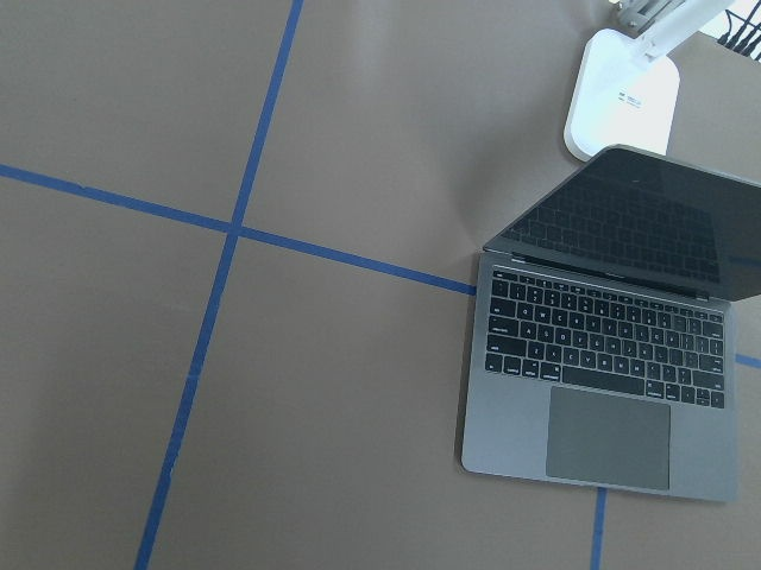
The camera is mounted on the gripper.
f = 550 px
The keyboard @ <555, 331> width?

Something like 0.104 meters.

